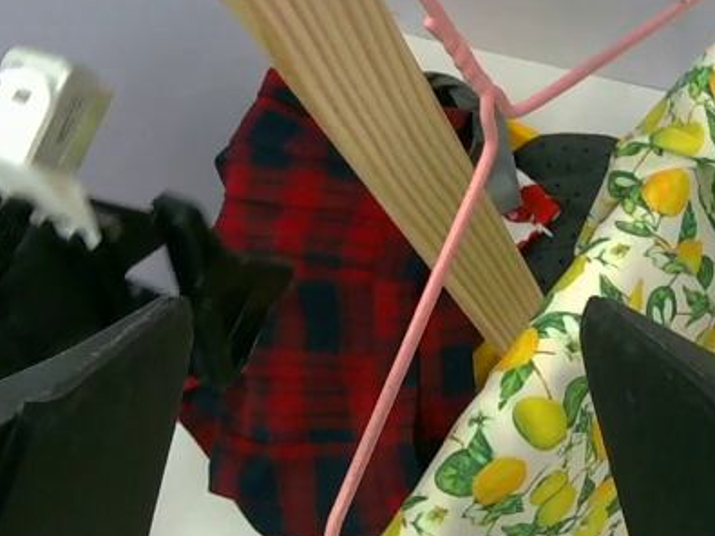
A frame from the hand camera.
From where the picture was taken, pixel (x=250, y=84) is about 88.2 centimetres away.
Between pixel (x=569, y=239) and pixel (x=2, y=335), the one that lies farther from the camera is pixel (x=569, y=239).
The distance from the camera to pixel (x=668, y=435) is 10.4 centimetres.
